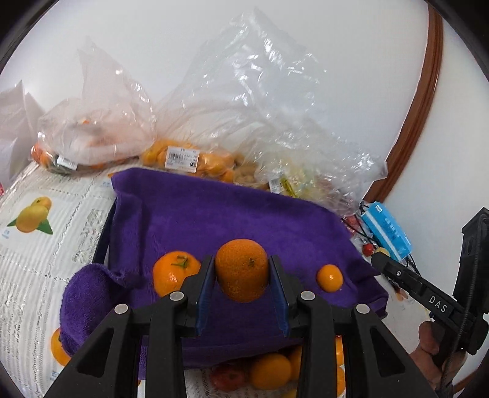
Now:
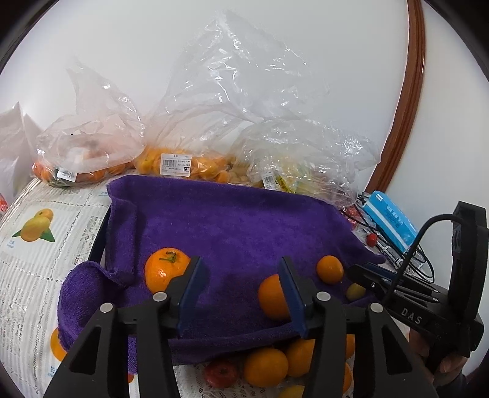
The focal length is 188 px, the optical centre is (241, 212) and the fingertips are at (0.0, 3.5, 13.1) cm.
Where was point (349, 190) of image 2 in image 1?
[352, 200]
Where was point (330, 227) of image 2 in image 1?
[331, 234]
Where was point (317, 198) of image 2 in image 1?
[320, 205]
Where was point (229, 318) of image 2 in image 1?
[236, 324]
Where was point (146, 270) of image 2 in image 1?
[154, 273]
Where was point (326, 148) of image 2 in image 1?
[337, 160]
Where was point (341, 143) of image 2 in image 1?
[354, 157]
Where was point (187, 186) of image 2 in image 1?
[194, 184]
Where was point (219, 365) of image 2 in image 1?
[228, 370]
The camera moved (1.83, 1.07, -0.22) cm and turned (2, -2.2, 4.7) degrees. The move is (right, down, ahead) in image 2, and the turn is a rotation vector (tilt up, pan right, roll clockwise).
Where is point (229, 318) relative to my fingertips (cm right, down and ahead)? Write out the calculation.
Same point in image 1: (236, 324)
Lens distortion: noticeable, but triangulation still works here
Without the rotation = (236, 324) rotated by (-2, 2.2, -4.7) degrees = (253, 333)
Shift in x = 253 - 229 = 24 px
Pixels from centre = 253 - 241 = 12 px
Depth = (focal length × move right - pixels from centre × move ahead) / shift = (188 × 1.83 - 12 × (-0.22)) / 24 = (344.04 - (-2.64)) / 24 = 346.68 / 24 = 14.4 cm
Right of the camera ≈ -1.0 cm
Down from the camera ≈ 9.1 cm
From the fingertips = (right, down, depth) - fingertips = (-1.0, 9.1, 14.4) - (0.0, 3.5, 13.1) = (-1.0, 5.6, 1.3) cm
Between the fingers? no
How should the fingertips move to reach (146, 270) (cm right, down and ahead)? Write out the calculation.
Same point in image 1: (154, 273)
Lens distortion: too large to triangulate
Estimated depth ≈ 12.9 cm
Right of the camera ≈ -7.5 cm
Down from the camera ≈ 4.5 cm
From the fingertips = (right, down, depth) - fingertips = (-7.5, 4.5, 12.9) - (0.0, 3.5, 13.1) = (-7.5, 1.0, -0.2) cm
Between the fingers? no
